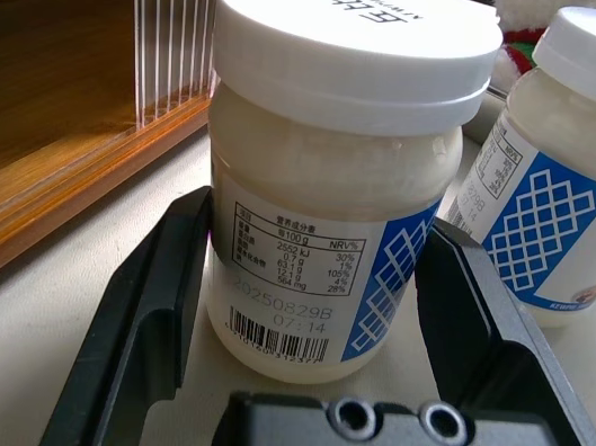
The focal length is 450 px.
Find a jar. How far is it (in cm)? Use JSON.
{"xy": [353, 79], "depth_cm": 6.6}
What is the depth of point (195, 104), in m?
0.205
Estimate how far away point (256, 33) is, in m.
0.069
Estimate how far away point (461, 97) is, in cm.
7.3
